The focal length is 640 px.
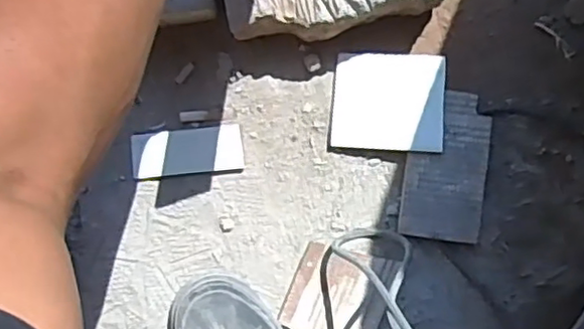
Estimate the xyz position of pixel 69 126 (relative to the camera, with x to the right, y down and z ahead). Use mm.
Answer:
(-96, -17, 277)

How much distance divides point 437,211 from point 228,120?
8.70 inches

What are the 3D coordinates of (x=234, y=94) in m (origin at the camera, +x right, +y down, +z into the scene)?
(-0.057, -0.070, 0.635)

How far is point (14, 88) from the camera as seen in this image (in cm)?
25.4

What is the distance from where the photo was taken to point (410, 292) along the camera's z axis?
0.614 metres

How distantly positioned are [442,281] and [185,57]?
1.082 ft

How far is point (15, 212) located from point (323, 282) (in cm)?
43.0

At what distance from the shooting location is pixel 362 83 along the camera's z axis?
62.3cm

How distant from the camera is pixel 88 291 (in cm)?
64.0

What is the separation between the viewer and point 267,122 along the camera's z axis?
0.633 metres

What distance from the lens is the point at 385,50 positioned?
633mm

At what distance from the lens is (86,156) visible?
290mm

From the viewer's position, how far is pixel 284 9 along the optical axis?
0.566 m

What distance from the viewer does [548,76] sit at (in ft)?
2.098

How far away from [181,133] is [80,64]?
0.354m

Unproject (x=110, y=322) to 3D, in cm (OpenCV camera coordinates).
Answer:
(-18.2, 15.9, 64.0)

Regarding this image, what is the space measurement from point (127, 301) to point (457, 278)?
0.324 meters
